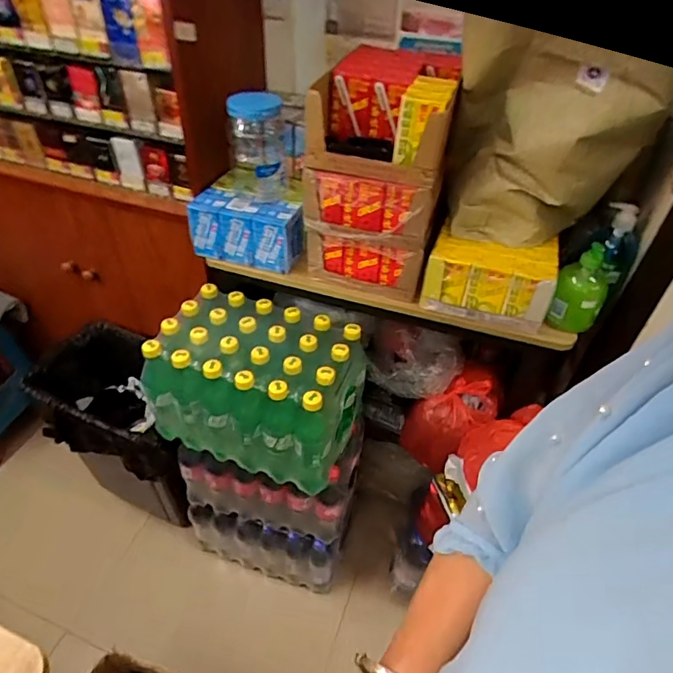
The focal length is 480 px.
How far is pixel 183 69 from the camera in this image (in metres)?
0.802

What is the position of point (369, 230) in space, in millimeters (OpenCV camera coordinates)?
(52, -168, 771)

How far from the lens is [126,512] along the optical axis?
1.619m

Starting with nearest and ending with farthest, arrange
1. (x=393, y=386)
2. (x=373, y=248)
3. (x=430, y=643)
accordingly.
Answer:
(x=430, y=643), (x=373, y=248), (x=393, y=386)

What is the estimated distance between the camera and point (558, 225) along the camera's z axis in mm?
796

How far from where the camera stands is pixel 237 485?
1.013 metres

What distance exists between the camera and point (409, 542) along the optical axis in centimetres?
107.3

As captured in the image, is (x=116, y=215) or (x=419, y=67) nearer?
(x=419, y=67)

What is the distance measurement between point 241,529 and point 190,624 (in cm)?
43.6

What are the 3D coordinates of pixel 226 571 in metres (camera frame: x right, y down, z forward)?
(-0.301, 0.645, 1.329)

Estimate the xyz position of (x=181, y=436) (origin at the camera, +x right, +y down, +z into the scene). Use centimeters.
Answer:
(-30.2, 19.5, 94.5)

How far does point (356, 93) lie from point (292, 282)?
1.104 feet

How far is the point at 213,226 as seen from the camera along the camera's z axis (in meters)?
0.887

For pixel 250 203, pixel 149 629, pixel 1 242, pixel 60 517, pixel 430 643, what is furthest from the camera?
pixel 60 517

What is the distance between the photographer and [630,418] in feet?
0.742

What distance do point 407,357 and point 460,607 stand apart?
0.703m

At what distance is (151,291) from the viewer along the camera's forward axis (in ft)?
3.823

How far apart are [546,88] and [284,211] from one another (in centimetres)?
45.2

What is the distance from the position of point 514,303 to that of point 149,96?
713mm

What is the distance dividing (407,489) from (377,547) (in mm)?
172

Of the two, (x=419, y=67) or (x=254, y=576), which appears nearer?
(x=419, y=67)

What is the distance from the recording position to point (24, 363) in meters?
1.507

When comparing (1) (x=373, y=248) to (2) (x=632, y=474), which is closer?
(2) (x=632, y=474)
